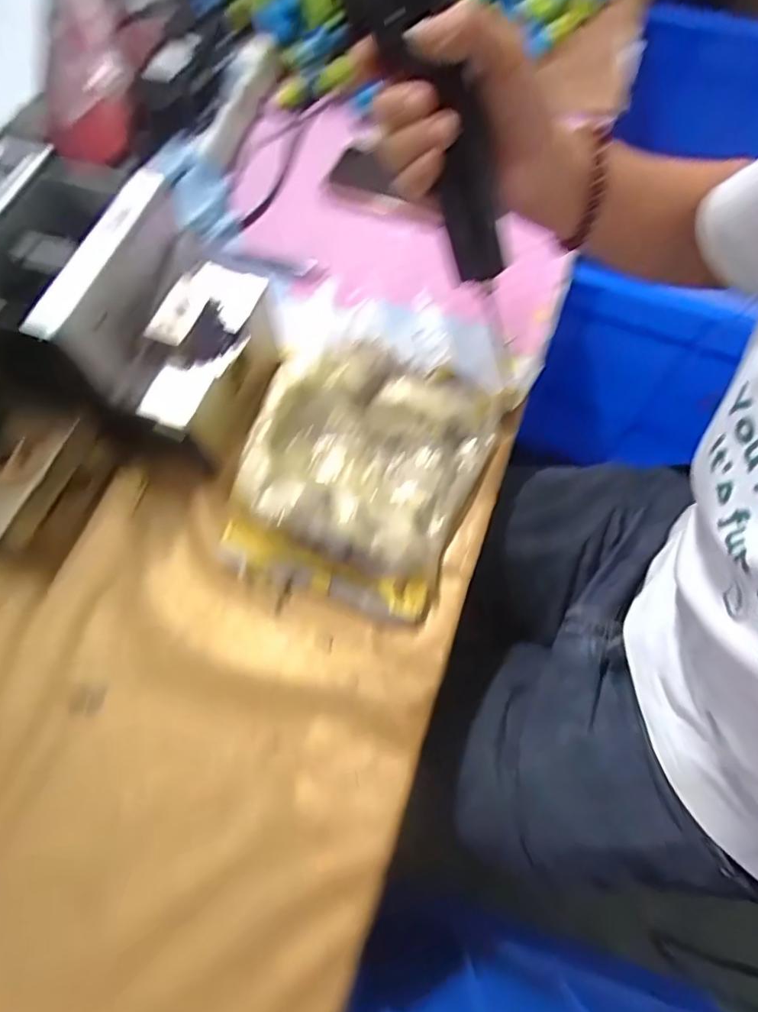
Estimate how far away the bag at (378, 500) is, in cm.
39.1
